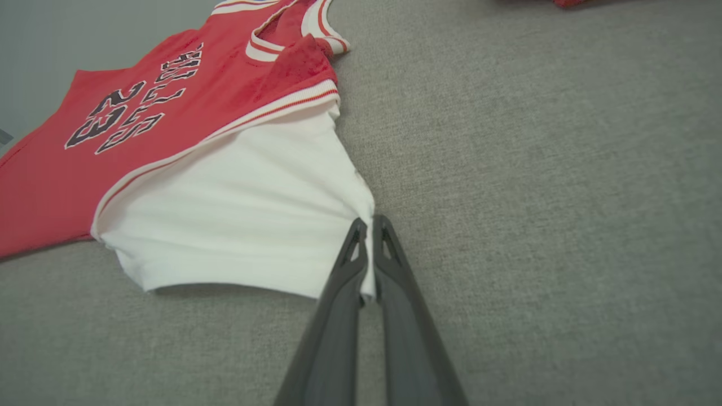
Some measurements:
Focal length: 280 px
(1) Of pixel (259, 278) and pixel (166, 157), which has the smaller depth?
Solution: pixel (259, 278)
(2) Verify: pixel (332, 128) has smaller depth from the camera than pixel (479, 138).
Solution: No
(3) Compare the depth of pixel (264, 341) and pixel (378, 169); which is closer to the camera?
Solution: pixel (264, 341)
(4) Estimate how far from the lens pixel (530, 180) is. (Unit: centimetres) Just the number.
Solution: 11.2
(5) need distance pixel (479, 138) to pixel (166, 157)
(Unit: centimetres) Just the number.
Solution: 18.2
